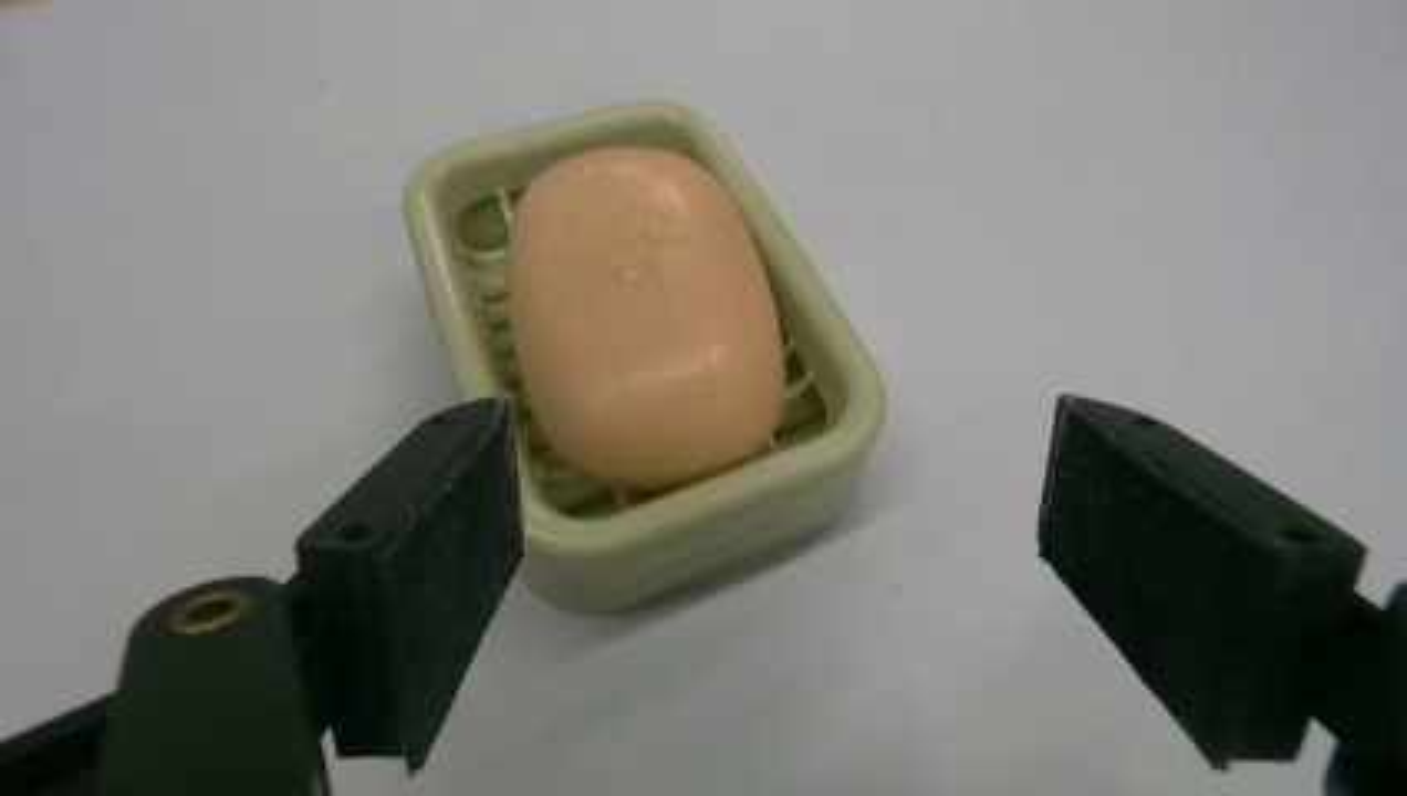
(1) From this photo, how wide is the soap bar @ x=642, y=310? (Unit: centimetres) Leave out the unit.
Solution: 5.5
